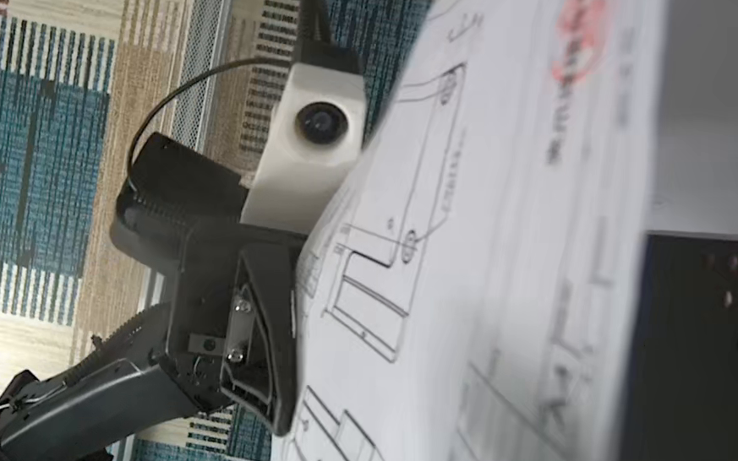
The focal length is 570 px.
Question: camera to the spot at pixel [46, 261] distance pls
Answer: 79.7 cm

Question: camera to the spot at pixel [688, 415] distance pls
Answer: 28.6 cm

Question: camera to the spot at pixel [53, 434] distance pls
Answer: 42.9 cm

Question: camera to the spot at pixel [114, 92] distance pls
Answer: 77.5 cm

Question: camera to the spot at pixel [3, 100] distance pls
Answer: 75.8 cm

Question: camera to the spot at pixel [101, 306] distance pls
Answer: 81.5 cm

